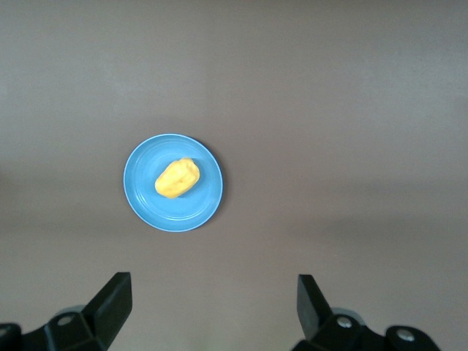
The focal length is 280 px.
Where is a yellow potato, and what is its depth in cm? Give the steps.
Pixel: (180, 175)
Edges: (161, 194), (193, 162)
Size in pixels = √((193 − 161)² + (194 − 162)²) = 45 px
Real size ≈ 8.5 cm
Depth = focal length × real size ÷ size in pixels = 280 × 8.5 ÷ 45 = 52.9 cm
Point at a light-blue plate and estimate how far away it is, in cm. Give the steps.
Pixel: (183, 213)
Edges: (123, 182), (222, 182)
Size in pixels = 222 − 123 = 99 px
Real size ≈ 20.0 cm
Depth = focal length × real size ÷ size in pixels = 280 × 20.0 ÷ 99 = 56.6 cm
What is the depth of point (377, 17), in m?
0.501
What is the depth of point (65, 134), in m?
0.577
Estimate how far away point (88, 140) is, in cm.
57.6
